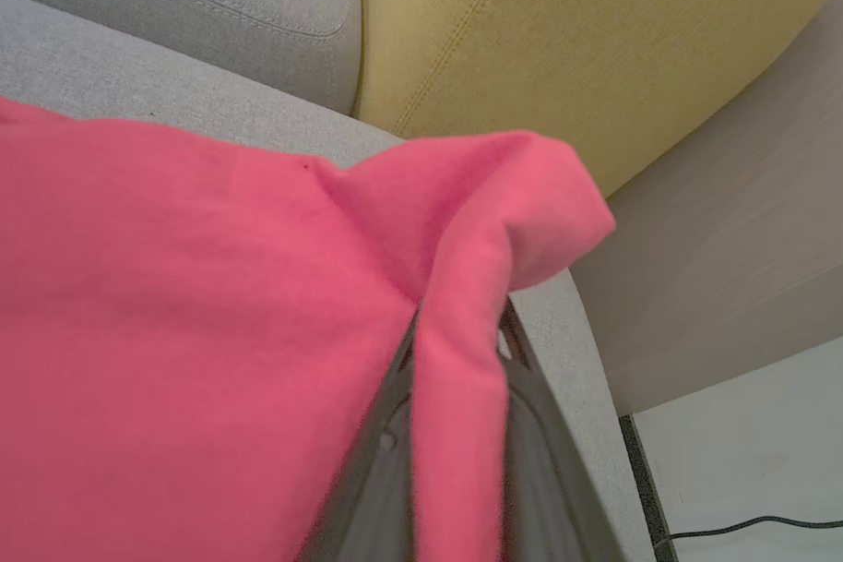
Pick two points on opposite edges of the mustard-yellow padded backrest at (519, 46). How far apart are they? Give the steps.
Physical size: about 39.4 cm
Opposite edges: (363, 46), (786, 46)
Apparent size = 786 - 363 = 423 px
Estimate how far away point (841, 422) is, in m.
0.492
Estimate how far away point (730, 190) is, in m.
0.450
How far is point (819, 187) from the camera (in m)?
0.386
